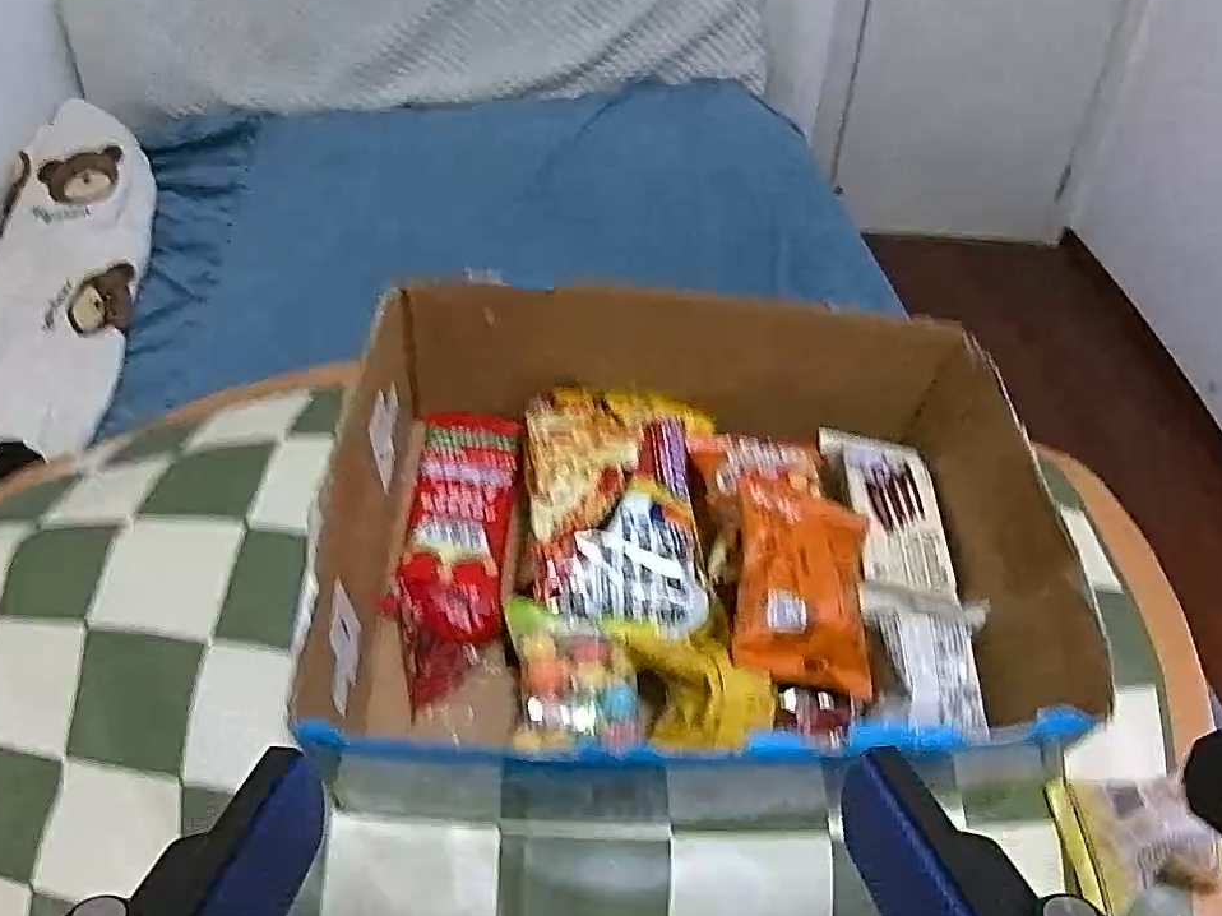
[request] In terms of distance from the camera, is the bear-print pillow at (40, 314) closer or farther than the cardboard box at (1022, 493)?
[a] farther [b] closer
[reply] [a]
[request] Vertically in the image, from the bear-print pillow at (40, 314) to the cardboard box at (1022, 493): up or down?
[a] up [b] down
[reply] [b]
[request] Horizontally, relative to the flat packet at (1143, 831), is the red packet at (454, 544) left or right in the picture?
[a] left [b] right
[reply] [a]
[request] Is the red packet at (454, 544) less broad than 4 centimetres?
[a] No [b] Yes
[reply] [a]
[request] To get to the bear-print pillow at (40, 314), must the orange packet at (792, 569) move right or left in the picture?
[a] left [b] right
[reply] [a]
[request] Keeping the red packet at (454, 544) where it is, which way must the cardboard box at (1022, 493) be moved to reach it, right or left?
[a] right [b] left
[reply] [b]
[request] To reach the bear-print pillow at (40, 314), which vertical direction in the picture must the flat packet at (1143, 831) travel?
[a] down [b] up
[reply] [b]
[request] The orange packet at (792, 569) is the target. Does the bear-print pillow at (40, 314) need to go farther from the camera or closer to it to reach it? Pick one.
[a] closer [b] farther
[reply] [a]
